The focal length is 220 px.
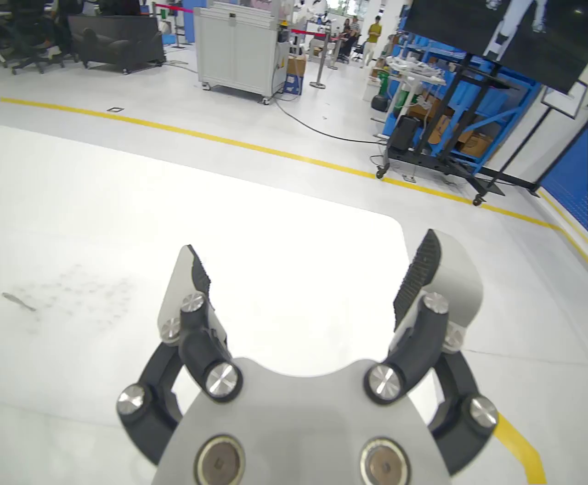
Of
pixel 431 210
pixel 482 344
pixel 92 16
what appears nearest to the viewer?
pixel 482 344

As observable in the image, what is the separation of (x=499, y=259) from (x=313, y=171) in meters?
1.498

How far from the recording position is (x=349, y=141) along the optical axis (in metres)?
2.432

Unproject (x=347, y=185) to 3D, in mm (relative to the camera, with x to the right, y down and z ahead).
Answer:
(409, -367, 1791)

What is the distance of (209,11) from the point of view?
2.270m

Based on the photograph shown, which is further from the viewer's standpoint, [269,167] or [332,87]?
[332,87]

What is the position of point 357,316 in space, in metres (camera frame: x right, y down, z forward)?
(0.080, 0.116, 0.291)

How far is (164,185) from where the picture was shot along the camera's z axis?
1.295 ft

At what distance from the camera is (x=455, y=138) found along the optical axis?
75.88 inches

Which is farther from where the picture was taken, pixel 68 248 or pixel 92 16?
pixel 92 16

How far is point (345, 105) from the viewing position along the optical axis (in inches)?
135.01

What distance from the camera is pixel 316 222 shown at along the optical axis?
401 millimetres

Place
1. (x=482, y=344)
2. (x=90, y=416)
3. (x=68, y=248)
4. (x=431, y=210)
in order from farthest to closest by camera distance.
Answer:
(x=431, y=210), (x=482, y=344), (x=68, y=248), (x=90, y=416)

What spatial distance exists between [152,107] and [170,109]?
192 mm

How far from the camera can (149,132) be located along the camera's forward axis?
185.4 cm

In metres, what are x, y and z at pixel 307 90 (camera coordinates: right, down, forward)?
(0.153, -2.408, 3.716)

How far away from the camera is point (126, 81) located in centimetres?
269.3

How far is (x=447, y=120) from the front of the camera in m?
2.239

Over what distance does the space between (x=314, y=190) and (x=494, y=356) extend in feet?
4.559

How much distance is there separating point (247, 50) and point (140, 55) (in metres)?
1.867

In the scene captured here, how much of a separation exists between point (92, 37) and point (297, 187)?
3756 mm

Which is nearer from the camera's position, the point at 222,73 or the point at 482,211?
the point at 482,211

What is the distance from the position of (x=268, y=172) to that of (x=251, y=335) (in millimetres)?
1588
